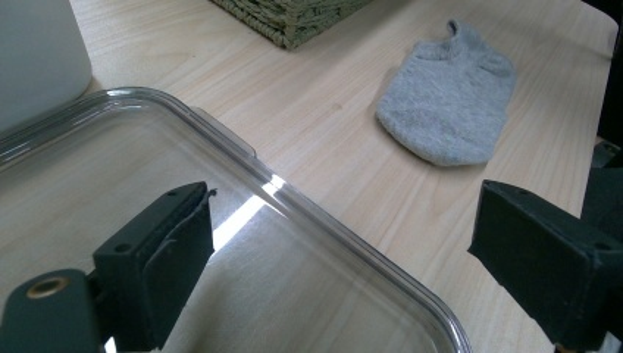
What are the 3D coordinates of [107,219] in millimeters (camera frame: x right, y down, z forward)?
(-80, 18, 125)

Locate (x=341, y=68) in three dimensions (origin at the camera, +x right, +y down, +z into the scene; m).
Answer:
(0.021, -0.071, 0.210)

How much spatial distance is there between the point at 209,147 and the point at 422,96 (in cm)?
14.2

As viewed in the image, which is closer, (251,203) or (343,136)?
(251,203)

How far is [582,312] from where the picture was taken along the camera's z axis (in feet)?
0.199

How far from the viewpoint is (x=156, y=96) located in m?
0.161

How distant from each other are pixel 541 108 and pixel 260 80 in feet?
0.687

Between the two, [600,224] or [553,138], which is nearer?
[553,138]

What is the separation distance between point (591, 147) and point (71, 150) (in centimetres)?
31.6

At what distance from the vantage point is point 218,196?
0.463ft

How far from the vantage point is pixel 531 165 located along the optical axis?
0.200m

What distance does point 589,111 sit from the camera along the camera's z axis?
9.90 inches

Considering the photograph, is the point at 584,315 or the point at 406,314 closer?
the point at 584,315

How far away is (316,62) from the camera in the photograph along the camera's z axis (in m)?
0.208

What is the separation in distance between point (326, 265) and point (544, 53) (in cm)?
29.6

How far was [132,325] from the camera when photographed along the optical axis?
61mm

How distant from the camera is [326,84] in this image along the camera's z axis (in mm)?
199
